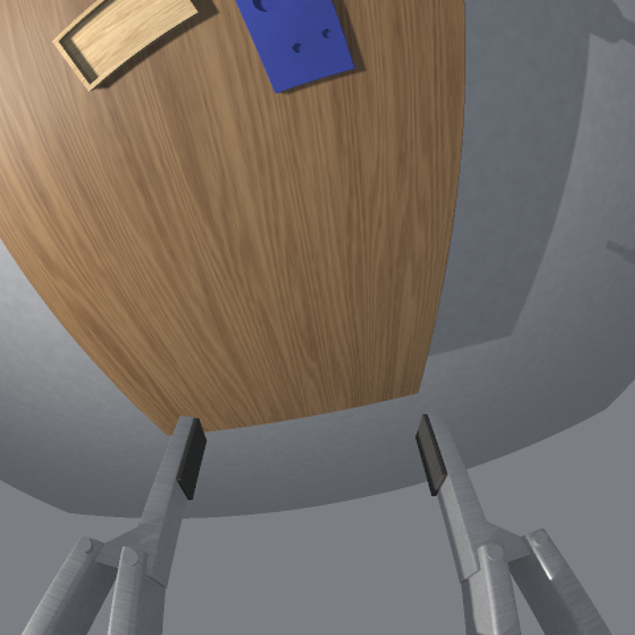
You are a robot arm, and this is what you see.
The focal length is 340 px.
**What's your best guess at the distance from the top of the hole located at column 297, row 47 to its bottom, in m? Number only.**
0.005

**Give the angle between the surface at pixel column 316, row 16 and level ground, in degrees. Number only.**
0

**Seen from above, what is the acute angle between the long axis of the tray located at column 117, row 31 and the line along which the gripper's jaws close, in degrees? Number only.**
24

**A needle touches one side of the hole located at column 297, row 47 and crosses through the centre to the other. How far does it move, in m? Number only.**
0.009

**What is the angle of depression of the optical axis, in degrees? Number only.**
43

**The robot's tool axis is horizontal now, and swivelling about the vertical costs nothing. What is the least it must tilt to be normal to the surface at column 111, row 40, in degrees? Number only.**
90

